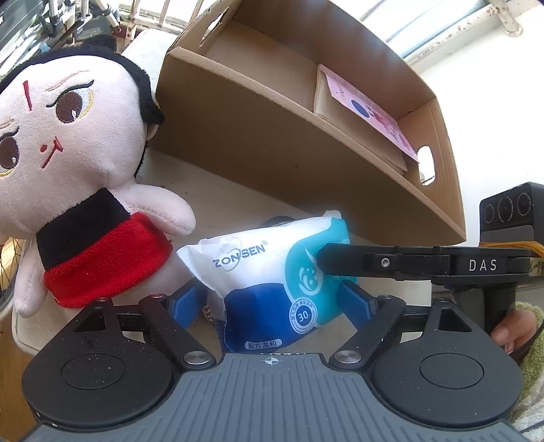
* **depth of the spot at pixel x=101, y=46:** 0.112 metres
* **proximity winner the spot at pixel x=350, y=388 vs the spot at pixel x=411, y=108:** The spot at pixel x=350, y=388
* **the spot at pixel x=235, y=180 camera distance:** 0.236 metres
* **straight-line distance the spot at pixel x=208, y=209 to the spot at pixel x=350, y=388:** 0.200 metres
